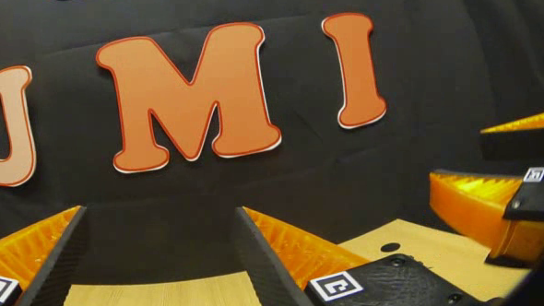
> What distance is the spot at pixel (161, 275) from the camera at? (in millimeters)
The spot at pixel (161, 275) sits about 745 millimeters away.
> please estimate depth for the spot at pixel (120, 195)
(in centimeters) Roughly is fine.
About 64 centimeters.
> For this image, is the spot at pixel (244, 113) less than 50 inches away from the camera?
Yep
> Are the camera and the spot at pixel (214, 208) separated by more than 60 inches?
Nope
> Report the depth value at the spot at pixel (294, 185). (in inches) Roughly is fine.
The spot at pixel (294, 185) sits about 32 inches away.
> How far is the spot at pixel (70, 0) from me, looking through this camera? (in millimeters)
489 millimeters or so.
